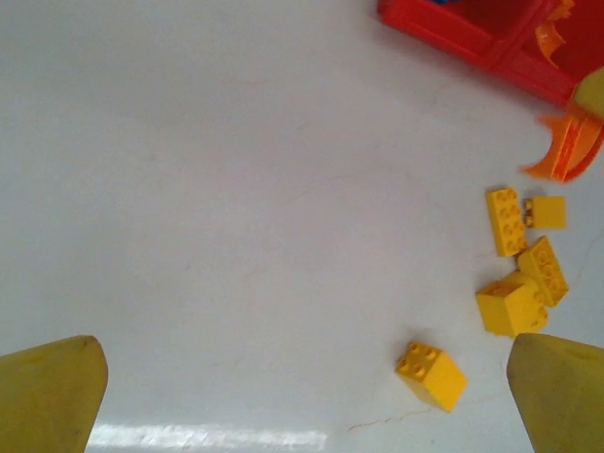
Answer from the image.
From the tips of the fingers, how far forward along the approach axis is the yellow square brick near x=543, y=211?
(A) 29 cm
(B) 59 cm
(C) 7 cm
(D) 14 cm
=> (A)
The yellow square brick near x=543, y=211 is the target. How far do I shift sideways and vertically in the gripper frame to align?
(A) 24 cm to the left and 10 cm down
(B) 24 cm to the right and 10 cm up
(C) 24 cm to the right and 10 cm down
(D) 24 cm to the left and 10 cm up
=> (C)
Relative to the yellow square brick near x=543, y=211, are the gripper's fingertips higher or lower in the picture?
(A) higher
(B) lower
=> (B)
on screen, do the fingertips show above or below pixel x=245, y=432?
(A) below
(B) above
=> (B)
